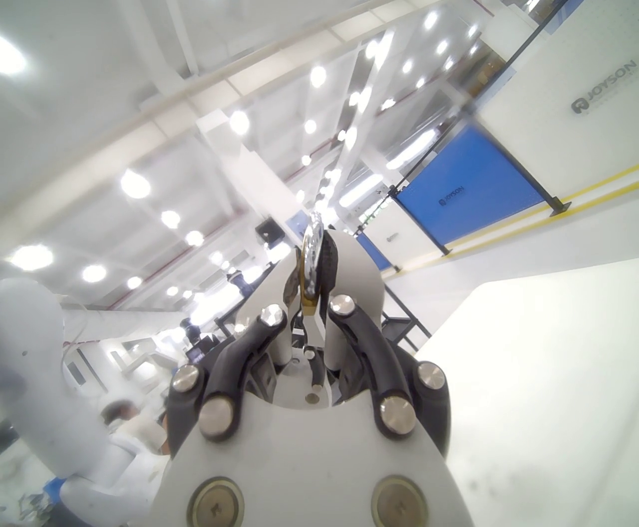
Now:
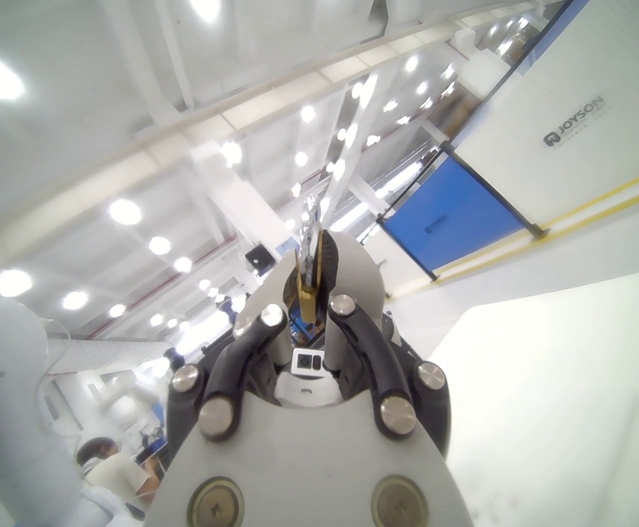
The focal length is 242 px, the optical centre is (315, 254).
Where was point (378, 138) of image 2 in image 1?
[393, 102]
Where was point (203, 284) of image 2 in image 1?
[215, 257]
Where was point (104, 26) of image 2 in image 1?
out of view
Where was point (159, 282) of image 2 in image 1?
[173, 255]
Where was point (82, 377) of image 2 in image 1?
[104, 345]
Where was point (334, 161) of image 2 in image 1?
[346, 129]
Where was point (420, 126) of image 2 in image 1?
[439, 89]
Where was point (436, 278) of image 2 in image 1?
[448, 252]
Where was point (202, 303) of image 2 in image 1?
[215, 275]
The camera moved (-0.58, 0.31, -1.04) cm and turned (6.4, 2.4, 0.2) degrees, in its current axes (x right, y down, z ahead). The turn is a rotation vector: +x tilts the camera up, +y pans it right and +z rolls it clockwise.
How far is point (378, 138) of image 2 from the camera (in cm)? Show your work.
Match in image 1: (393, 102)
Lens distortion: small
Corrected for the turn = (393, 102) rotated by (-6.4, -2.4, -0.2) degrees = (377, 139)
Disparity in x = 377 - 378 = -1 px, too small to triangulate
Estimated depth ~ 671.7 cm
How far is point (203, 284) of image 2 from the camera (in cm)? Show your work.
Match in image 1: (215, 257)
Lens distortion: small
Corrected for the turn = (215, 257) rotated by (-6.4, -2.4, -0.2) degrees = (202, 285)
Disparity in x = 202 - 203 = -1 px, too small to triangulate
Estimated depth ~ 672.9 cm
